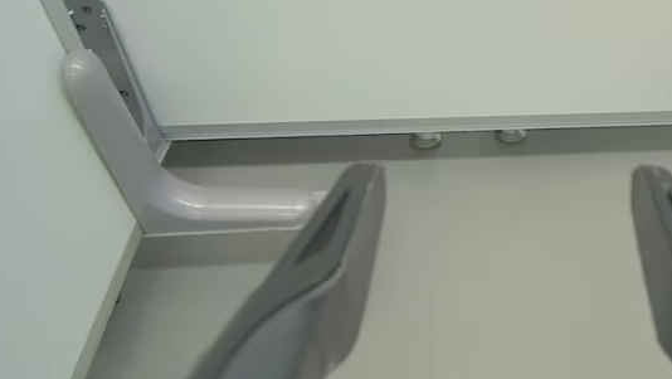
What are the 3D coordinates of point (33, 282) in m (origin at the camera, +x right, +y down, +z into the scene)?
(-0.192, 0.060, 0.460)

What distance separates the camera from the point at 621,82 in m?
0.602

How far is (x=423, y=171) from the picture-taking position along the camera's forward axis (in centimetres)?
71.8

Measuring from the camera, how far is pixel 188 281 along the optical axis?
658 millimetres

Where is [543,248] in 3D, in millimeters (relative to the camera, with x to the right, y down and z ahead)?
(214, 63, 617)

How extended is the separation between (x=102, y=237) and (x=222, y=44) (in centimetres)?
20.3

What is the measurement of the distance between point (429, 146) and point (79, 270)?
0.394m

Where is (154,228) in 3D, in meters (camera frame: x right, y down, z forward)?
(-0.154, 0.033, 0.598)

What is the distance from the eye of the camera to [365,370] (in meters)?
0.559

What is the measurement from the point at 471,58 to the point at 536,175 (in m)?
0.177

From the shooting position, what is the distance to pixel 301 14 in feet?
1.915

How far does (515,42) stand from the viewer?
58.1cm

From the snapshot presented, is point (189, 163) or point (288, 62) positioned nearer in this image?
point (288, 62)

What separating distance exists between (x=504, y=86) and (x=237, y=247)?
0.321 metres

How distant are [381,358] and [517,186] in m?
0.253

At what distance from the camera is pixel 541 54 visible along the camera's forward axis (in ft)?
1.932

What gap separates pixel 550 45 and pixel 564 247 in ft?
0.690

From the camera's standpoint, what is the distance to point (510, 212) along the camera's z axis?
0.658 meters

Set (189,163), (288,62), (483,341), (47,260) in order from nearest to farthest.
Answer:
(47,260) < (483,341) < (288,62) < (189,163)

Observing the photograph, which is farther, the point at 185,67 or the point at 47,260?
the point at 185,67

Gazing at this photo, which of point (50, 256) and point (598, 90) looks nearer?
point (50, 256)

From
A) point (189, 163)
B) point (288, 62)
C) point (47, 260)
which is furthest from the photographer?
point (189, 163)

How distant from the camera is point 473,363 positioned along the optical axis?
546 mm
